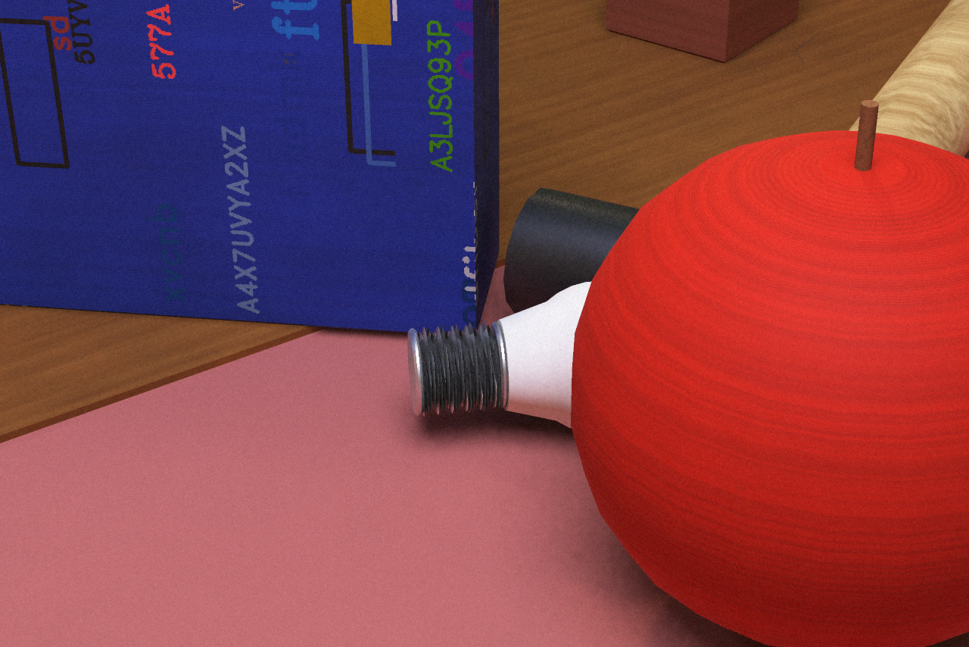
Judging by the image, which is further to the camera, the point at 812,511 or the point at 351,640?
the point at 351,640

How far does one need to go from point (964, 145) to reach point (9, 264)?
21.4 centimetres

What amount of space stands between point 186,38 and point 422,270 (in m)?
0.065

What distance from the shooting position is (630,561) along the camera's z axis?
1.017ft

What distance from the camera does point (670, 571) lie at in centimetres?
26.8

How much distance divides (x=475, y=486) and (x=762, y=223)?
94 mm

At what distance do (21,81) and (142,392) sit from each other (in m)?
0.065

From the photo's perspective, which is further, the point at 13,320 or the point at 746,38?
the point at 746,38

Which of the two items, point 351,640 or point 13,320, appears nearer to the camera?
point 351,640

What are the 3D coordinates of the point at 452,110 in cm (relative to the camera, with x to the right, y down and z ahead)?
(-0.6, -4.0, 34.3)

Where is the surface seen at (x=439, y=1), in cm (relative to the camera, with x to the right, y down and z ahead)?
(-0.8, -5.9, 33.2)

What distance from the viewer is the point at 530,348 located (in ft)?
1.078

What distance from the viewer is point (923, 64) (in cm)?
42.5

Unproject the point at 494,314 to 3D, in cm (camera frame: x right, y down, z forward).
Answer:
(0.2, -0.2, 38.1)

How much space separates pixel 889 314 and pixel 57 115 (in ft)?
0.597

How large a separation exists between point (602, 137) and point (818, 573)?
0.215 meters

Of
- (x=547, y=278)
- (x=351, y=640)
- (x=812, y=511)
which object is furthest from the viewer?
(x=547, y=278)

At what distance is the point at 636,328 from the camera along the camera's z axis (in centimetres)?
26.2

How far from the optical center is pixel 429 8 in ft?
1.092

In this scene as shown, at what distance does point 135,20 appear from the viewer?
0.342 metres

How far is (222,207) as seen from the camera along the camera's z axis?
361 millimetres

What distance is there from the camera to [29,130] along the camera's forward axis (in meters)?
0.358

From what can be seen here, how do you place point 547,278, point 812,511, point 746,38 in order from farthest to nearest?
point 746,38 → point 547,278 → point 812,511
